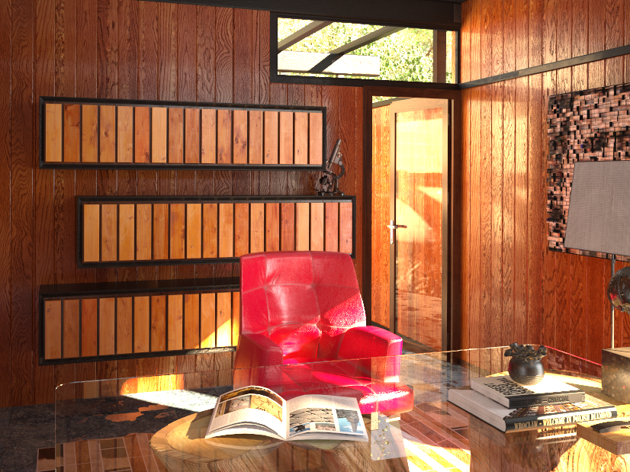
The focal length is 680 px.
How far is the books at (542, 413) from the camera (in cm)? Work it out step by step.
Edge pixels: (448, 401), (615, 407)
Physical span ≈ 48.8 cm
Span in pixels = sqrt((615 - 448)^2 + (407 - 401)^2) = 167 px
Distance from the camera = focal length * physical span / span in pixels = 680 * 48.8 / 167 = 198.7 cm
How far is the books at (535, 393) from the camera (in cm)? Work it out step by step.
Edge pixels: (476, 391), (583, 391)
Physical span ≈ 31.6 cm
Span in pixels = 583 - 476 = 107 px
Distance from the camera = focal length * physical span / span in pixels = 680 * 31.6 / 107 = 200.8 cm
